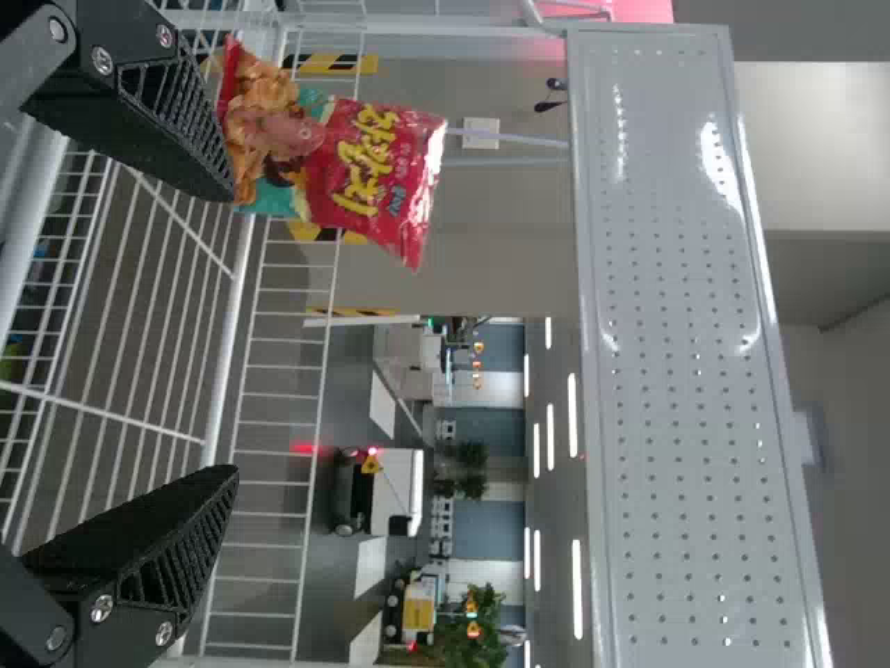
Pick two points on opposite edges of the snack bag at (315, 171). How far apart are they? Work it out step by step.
Physical size ≈ 12.2 cm
Endpoints: (299, 219), (342, 98)
Apparent size = sqrt((342 - 299)^2 + (219 - 98)^2) = 128 px
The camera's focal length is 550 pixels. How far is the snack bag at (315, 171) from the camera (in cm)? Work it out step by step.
Distance = focal length * physical size / apparent size = 550 * 12.2 / 128 = 52.4 cm
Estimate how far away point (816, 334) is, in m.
2.373
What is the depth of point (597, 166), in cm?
58.3
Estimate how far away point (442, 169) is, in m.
1.769
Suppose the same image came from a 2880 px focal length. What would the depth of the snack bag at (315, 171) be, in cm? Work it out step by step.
Distance = focal length * physical size / apparent size = 2880 * 12.2 / 128 = 274.5 cm
